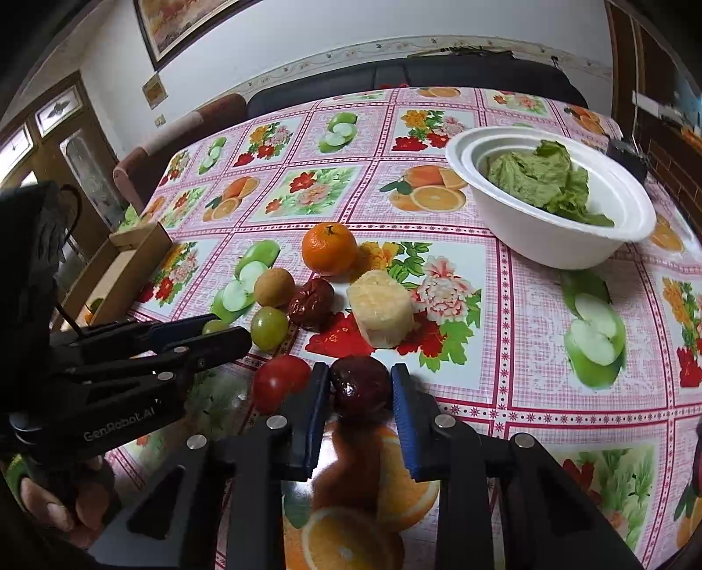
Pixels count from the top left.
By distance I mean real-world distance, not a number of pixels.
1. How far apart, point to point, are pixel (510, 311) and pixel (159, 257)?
Roughly 36.5cm.
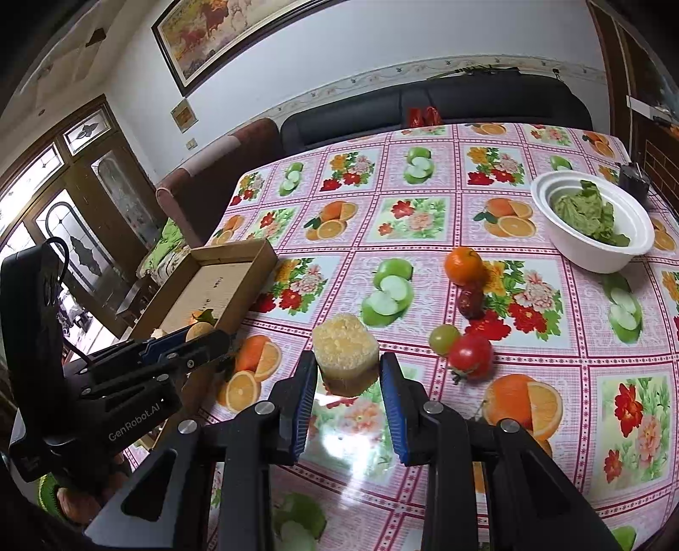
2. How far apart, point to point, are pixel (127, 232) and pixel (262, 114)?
Roughly 213.1cm.
